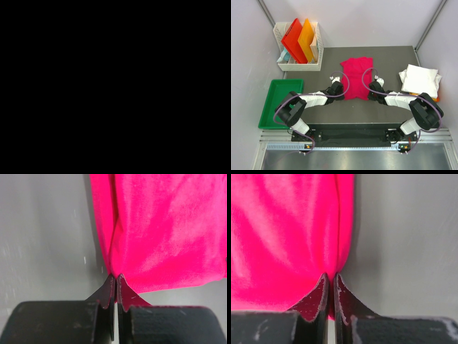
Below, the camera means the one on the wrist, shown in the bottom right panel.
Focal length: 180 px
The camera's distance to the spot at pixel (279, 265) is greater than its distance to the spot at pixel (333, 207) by 2.2 cm.
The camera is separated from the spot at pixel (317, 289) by 10.7 cm.
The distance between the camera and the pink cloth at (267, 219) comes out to 14.2 cm.
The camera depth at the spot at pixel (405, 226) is 12.7 cm.
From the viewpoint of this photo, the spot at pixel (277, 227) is 14.2 cm away.
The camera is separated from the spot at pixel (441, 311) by 13.6 cm.
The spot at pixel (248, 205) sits 14.4 cm from the camera.
